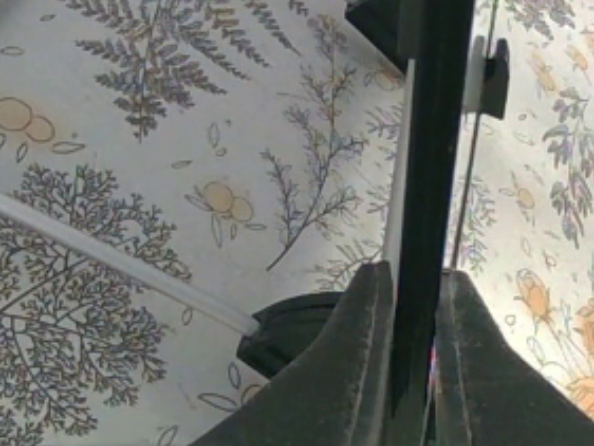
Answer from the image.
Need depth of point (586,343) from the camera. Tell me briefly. 13.7 inches or so.
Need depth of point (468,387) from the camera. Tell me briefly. 3.6 inches or so.
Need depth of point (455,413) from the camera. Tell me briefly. 3.4 inches or so.
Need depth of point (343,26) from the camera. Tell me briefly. 14.1 inches or so.
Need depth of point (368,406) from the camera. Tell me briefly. 3.5 inches or so.
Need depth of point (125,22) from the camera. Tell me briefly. 11.3 inches or so.
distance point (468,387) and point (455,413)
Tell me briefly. Around 0.2 inches, point to point.
